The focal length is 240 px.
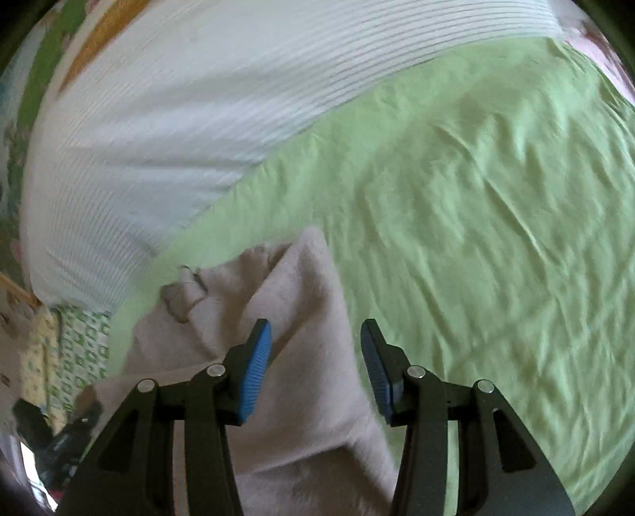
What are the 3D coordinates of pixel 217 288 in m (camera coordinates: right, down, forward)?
(-0.110, 0.032, 0.253)

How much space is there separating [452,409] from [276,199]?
0.793 ft

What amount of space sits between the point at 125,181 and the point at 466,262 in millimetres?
374

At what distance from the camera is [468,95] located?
169 mm

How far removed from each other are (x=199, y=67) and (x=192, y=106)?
4.5 cm

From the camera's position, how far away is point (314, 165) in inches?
9.31

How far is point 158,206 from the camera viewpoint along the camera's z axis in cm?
27.6

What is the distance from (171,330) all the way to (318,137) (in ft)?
1.042

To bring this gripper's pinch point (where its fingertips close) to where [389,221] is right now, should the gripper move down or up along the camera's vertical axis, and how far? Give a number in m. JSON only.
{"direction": "up", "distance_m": 0.066}

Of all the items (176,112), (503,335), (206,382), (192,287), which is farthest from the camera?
(192,287)

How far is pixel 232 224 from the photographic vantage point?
0.280 meters

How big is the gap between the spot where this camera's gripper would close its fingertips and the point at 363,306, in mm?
50

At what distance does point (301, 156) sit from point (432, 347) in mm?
218

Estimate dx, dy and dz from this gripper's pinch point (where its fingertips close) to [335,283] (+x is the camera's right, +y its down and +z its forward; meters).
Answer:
(0.012, -0.019, 0.049)

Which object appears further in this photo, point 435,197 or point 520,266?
point 435,197

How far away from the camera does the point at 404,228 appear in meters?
0.172

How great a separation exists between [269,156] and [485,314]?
261 millimetres

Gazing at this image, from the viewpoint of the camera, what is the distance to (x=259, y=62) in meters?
0.177

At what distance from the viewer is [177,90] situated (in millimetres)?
176

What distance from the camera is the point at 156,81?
0.525 feet

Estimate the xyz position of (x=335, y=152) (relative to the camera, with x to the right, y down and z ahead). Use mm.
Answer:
(19, -108, 228)

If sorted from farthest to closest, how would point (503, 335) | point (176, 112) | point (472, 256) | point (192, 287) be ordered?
point (192, 287)
point (176, 112)
point (472, 256)
point (503, 335)

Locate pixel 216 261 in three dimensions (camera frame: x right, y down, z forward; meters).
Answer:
(-0.127, 0.002, 0.289)

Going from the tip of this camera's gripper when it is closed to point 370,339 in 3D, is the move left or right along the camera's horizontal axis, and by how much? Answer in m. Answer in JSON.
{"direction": "right", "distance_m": 0.022}

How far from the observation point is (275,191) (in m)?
0.255

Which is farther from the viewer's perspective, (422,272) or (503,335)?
(422,272)

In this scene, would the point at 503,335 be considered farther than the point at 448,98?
No
